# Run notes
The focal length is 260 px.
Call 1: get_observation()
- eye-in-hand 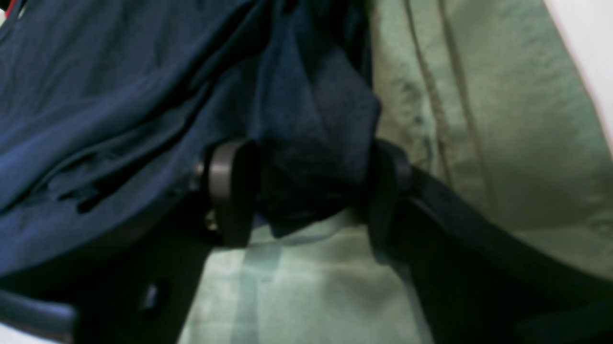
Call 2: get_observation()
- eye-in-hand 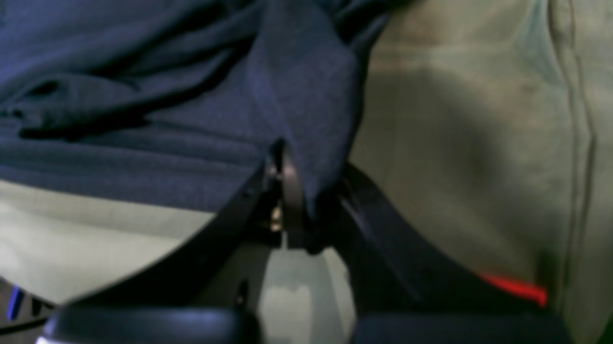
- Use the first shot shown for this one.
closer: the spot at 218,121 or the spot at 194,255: The spot at 194,255
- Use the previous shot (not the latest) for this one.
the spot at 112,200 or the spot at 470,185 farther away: The spot at 112,200
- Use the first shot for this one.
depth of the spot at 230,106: 5.1 in
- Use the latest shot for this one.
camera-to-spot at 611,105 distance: 5.5 in
